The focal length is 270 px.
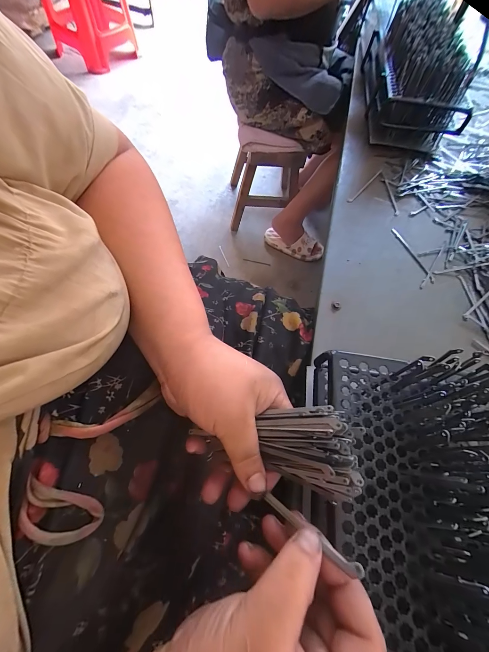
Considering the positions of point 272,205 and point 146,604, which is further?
point 272,205

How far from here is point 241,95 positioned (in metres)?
0.698

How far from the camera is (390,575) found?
0.181m

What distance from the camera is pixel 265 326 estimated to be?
1.210ft

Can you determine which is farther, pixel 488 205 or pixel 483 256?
pixel 488 205

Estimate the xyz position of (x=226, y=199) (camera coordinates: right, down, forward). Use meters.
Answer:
(-0.077, -0.553, 1.150)

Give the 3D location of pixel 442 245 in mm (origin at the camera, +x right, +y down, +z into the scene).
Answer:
(324, -134, 441)

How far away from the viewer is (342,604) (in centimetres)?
14.2

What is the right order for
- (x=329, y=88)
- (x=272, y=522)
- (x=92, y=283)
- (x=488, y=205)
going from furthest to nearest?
(x=329, y=88) > (x=488, y=205) > (x=272, y=522) > (x=92, y=283)

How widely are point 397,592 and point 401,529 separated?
0.035m

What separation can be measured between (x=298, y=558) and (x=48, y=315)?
0.585 ft

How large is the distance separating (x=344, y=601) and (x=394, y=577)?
0.065 meters

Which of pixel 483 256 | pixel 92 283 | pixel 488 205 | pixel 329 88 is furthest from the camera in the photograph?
pixel 329 88

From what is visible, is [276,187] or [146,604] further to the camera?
[276,187]

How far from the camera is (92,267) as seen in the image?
15.8 centimetres

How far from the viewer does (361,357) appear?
9.60 inches

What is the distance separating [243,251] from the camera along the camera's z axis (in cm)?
104.3

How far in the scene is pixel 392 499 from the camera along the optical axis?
0.200 m

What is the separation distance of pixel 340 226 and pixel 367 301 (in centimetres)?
14.4

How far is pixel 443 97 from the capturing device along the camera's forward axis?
18.69 inches

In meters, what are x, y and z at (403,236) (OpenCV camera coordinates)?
(0.262, -0.149, 0.443)

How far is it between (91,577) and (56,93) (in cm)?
32.4

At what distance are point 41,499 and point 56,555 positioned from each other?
39 mm
